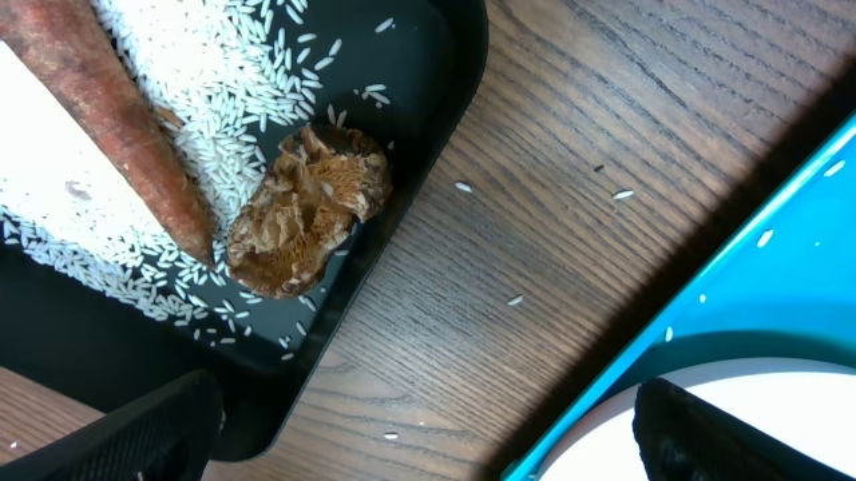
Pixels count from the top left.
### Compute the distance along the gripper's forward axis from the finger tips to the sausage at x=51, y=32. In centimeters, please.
The sausage at x=51, y=32 is 7.0 centimeters ahead.

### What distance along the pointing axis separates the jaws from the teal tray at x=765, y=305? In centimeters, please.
The teal tray at x=765, y=305: 6.2 centimeters.

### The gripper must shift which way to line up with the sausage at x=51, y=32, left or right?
Looks like left.

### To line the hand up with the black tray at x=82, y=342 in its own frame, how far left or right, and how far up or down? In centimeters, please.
Shift 13.9 centimeters left and 4.1 centimeters down.

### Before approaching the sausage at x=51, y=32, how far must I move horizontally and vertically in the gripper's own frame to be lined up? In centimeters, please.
Shift 11.0 centimeters left and 7.2 centimeters up.

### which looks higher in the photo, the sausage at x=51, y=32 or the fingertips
The sausage at x=51, y=32 is higher in the photo.

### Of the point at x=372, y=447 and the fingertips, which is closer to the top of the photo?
The fingertips are nearer the top of the photo than the point at x=372, y=447.

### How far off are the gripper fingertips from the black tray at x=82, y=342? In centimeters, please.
It measures 15.9 centimeters.

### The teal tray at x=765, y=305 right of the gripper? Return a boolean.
true

